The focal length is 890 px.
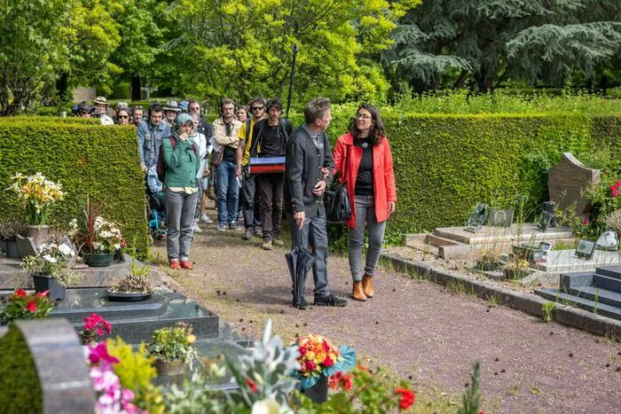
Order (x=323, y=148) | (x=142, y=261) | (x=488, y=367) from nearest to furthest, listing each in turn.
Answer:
(x=488, y=367) < (x=323, y=148) < (x=142, y=261)

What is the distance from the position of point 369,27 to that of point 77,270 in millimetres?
12156

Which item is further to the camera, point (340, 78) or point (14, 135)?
point (340, 78)

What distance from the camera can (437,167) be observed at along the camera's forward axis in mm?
12578

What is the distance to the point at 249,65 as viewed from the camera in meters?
17.0

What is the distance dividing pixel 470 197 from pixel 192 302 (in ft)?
19.9

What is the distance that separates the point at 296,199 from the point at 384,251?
10.8 ft

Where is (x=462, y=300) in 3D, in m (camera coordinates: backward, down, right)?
(-9.77, 1.02, 1.67)

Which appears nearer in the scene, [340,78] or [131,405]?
[131,405]

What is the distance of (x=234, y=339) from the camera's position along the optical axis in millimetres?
7367

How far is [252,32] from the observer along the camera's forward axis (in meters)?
17.7

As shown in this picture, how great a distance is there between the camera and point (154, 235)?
1272cm

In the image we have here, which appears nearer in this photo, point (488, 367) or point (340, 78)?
point (488, 367)

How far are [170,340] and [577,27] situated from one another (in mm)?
18171

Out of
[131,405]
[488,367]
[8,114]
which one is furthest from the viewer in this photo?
[8,114]

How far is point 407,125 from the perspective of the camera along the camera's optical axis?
12258 mm

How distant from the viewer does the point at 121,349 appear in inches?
152

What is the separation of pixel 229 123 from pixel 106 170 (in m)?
3.22

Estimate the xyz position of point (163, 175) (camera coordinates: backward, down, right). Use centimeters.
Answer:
(-1039, -37, -171)

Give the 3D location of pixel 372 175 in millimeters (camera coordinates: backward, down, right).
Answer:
(-9242, -322, 640)

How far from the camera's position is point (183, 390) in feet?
16.3

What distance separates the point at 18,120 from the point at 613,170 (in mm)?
8508

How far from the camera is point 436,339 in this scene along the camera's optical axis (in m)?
8.19
